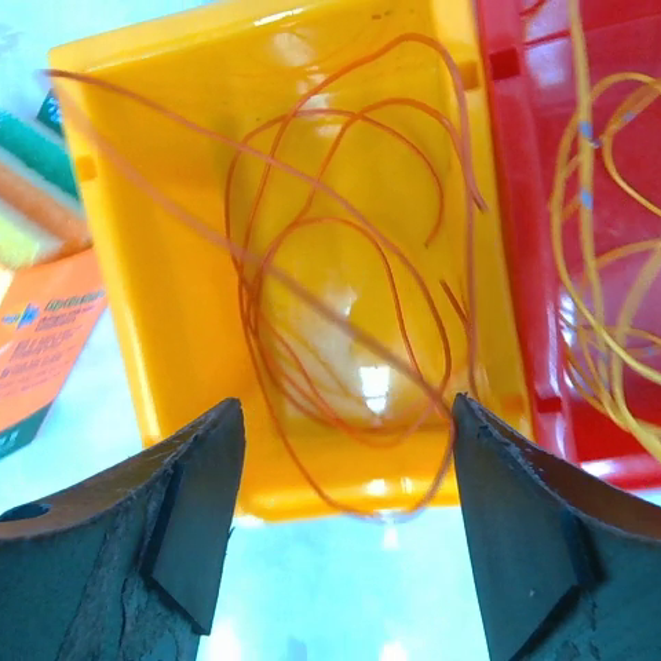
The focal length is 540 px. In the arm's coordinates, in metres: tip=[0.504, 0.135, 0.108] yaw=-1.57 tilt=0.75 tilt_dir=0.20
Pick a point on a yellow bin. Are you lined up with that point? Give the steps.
Yellow bin: pixel (232, 65)
Where the gripper would land if lowered vertically: (387, 355)
Error right in the image ≈ -0.041 m
Error up in the image ≈ 0.099 m
Image right, in the arm's axes = (cos(yaw), sin(yaw)) = (cos(-1.57), sin(-1.57)) = (0.001, -1.000)
Image up, in the arm's axes = (-sin(yaw), cos(yaw)) = (1.000, 0.001)
Move = error right · image right + error up · image up = -0.041 · (0.001, -1.000) + 0.099 · (1.000, 0.001) = (0.099, 0.041) m
New position = tip + move = (0.504, 0.135) + (0.099, 0.041) = (0.603, 0.176) m
Distance to move = √(0.099² + 0.041²) = 0.107 m
Lined up (within 0.02 m)? 0.107 ≥ 0.02, so no
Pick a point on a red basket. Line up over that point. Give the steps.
Red basket: pixel (647, 37)
Where the gripper would land if lowered vertically: (387, 355)
Error right in the image ≈ 0.094 m
Error up in the image ≈ 0.120 m
Image right, in the arm's axes = (cos(yaw), sin(yaw)) = (cos(-1.57), sin(-1.57)) = (0.001, -1.000)
Image up, in the arm's axes = (-sin(yaw), cos(yaw)) = (1.000, 0.001)
Move = error right · image right + error up · image up = 0.094 · (0.001, -1.000) + 0.120 · (1.000, 0.001) = (0.120, -0.094) m
New position = tip + move = (0.504, 0.135) + (0.120, -0.094) = (0.624, 0.041) m
Distance to move = √(0.120² + (-0.094)²) = 0.152 m
Lined up before the move (within 0.02 m)? 0.152 ≥ 0.02, so no
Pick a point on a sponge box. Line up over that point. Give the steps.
Sponge box: pixel (6, 331)
Where the gripper would land if lowered vertically: (387, 355)
Error right in the image ≈ -0.134 m
Error up in the image ≈ 0.013 m
Image right, in the arm's axes = (cos(yaw), sin(yaw)) = (cos(-1.57), sin(-1.57)) = (0.001, -1.000)
Image up, in the arm's axes = (-sin(yaw), cos(yaw)) = (1.000, 0.001)
Move = error right · image right + error up · image up = -0.134 · (0.001, -1.000) + 0.013 · (1.000, 0.001) = (0.013, 0.134) m
New position = tip + move = (0.504, 0.135) + (0.013, 0.134) = (0.517, 0.269) m
Distance to move = √(0.013² + 0.134²) = 0.135 m
Lined up before the move (within 0.02 m)? 0.135 ≥ 0.02, so no
